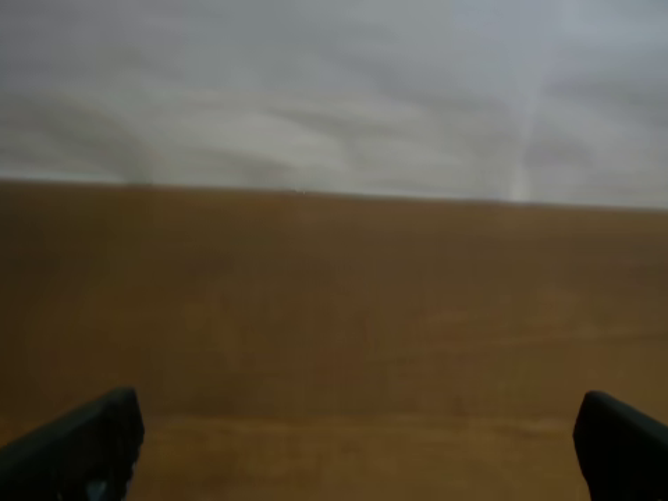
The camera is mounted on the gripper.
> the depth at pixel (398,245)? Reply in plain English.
Roughly 53.4 centimeters.
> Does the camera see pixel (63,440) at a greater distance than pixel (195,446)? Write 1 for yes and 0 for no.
0
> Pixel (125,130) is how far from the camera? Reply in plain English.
Estimated at 60.7 centimeters.
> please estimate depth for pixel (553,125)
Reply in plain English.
Estimated at 59.6 centimeters.
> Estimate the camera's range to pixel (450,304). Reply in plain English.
Close to 44.1 centimeters.
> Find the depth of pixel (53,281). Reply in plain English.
About 45.1 centimeters.
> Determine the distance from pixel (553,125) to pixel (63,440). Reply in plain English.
65.3 centimeters or so.
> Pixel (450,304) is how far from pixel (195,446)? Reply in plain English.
26.0 centimeters or so.
